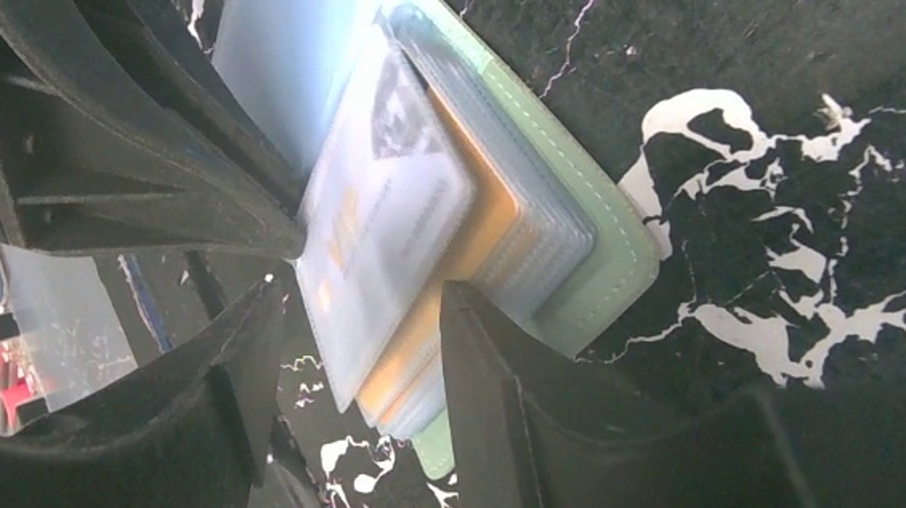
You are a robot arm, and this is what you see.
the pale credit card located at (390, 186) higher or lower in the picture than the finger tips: Higher.
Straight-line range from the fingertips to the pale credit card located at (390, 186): 0.027 meters.
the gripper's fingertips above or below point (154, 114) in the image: Below.
